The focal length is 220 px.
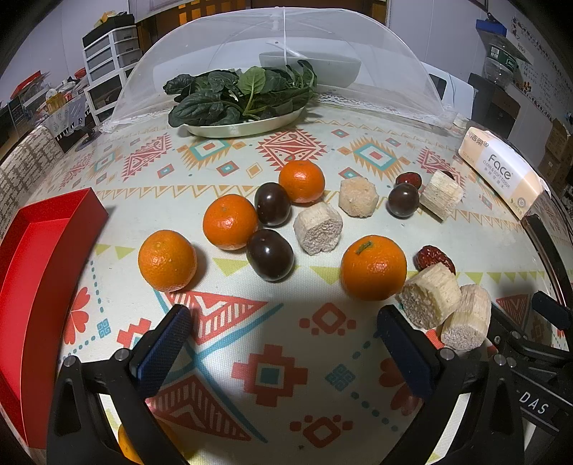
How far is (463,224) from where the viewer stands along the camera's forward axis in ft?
0.505

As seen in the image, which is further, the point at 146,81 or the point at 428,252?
the point at 146,81

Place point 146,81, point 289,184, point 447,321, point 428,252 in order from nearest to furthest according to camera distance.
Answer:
point 447,321 → point 428,252 → point 289,184 → point 146,81

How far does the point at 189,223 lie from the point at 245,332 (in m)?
0.091

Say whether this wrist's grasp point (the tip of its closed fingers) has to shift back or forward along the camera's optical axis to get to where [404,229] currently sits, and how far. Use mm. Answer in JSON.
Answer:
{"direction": "forward", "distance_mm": 19}

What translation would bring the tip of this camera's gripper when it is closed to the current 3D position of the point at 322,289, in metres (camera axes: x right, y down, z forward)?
(0.022, -0.008, -0.008)

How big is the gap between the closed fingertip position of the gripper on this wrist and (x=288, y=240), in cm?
3.8

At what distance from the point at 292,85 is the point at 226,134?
0.329 ft

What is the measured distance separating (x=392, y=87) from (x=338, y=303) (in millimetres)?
355

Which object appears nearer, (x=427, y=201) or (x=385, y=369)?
(x=385, y=369)

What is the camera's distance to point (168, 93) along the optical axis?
223 mm

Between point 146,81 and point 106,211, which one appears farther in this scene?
point 146,81

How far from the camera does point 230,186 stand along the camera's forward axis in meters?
0.176

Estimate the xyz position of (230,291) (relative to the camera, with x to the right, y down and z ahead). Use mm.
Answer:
(-31, 28, 122)

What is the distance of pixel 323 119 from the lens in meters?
0.262

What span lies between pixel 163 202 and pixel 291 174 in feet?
0.367

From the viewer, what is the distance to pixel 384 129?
0.257m

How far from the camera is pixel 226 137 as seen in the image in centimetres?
22.3

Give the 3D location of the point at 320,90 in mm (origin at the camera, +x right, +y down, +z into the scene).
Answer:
(56, -239, 284)

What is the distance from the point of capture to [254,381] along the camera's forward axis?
0.093 metres

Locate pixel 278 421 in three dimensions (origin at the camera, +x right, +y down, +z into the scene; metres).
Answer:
(-0.003, 0.086, 0.080)

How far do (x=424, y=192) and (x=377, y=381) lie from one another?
140 millimetres

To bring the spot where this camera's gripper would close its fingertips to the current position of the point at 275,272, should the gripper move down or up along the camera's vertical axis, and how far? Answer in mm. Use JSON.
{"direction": "up", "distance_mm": 19}

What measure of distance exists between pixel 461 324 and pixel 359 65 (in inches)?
15.41

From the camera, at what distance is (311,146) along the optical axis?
0.703 feet

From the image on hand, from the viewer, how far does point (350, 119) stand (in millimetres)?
269

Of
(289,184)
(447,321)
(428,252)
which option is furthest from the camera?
(289,184)
